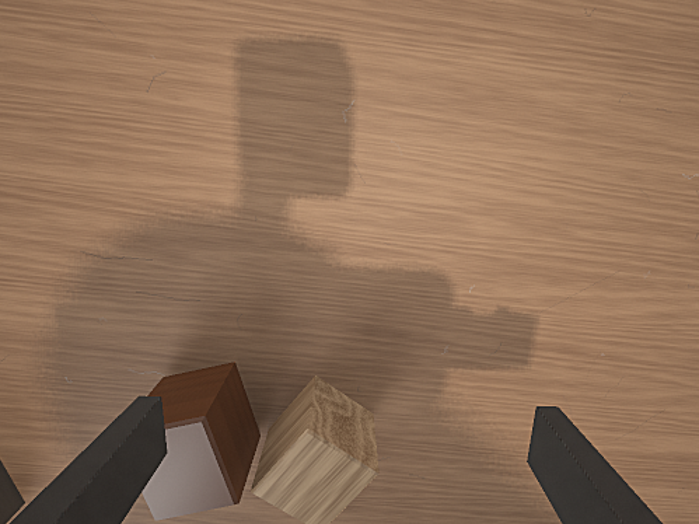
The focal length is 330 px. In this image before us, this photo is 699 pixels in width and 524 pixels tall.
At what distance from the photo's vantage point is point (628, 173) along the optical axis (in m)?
0.119

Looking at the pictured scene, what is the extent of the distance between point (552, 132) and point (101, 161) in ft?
0.536

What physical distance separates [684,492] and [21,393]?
1.008 feet

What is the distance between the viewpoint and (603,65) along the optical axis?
107 mm

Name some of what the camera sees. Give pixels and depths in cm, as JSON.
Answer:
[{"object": "block", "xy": [317, 456], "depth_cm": 12.2}]

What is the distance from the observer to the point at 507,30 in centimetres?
10.4

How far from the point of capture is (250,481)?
0.165 m

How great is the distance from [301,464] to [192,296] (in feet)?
0.243

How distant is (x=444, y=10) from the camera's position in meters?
0.103

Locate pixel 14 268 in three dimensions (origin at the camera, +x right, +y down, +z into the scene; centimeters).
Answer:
(-12.8, 0.1, 13.2)

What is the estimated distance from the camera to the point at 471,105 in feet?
0.368

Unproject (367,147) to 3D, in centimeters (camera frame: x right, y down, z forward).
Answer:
(0.7, -4.2, 11.7)

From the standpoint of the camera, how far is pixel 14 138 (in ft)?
0.383

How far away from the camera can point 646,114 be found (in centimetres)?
11.2

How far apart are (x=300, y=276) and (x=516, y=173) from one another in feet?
0.299
